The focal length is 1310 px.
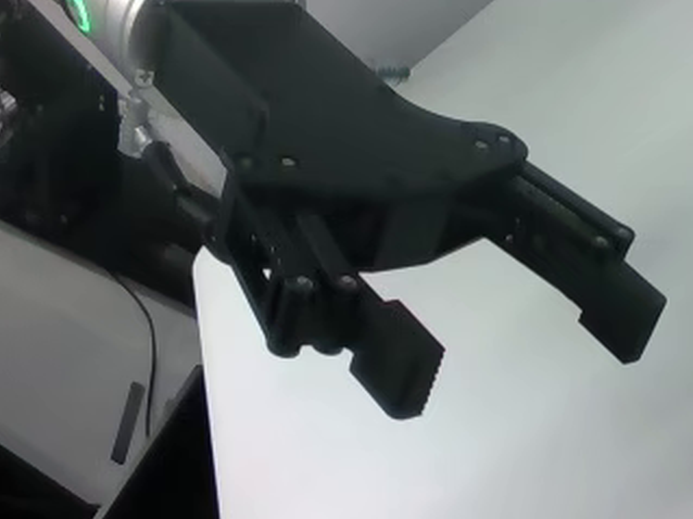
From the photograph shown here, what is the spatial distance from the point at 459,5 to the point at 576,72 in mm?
199

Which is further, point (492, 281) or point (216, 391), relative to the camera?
point (216, 391)

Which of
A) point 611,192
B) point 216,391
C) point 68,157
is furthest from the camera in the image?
point 68,157

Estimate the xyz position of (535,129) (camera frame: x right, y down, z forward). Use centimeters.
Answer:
(8.9, -6.2, 61.6)

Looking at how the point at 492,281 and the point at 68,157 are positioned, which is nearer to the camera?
the point at 492,281

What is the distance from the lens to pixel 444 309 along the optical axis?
0.558 metres

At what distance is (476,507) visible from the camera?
44.9cm

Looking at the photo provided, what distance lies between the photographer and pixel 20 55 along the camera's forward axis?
146.2 centimetres

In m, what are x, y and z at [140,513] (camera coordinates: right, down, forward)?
(-0.098, 0.122, 0.657)

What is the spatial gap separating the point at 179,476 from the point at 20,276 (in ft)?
3.480

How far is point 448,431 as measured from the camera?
0.492 metres

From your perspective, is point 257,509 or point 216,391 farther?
point 216,391

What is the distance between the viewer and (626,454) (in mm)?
415

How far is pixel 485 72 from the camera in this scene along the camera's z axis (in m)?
0.701

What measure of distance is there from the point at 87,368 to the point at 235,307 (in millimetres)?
1061

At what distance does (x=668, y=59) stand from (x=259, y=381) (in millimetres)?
240

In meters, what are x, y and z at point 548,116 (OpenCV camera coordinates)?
(0.096, -0.068, 0.618)

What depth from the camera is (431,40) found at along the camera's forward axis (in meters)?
0.817

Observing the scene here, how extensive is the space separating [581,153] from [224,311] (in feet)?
0.753

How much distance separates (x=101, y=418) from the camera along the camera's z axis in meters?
1.736

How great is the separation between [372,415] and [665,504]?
0.172 meters

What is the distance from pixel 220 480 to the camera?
0.582 m

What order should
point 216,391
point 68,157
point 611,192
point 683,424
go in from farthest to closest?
point 68,157 → point 216,391 → point 611,192 → point 683,424
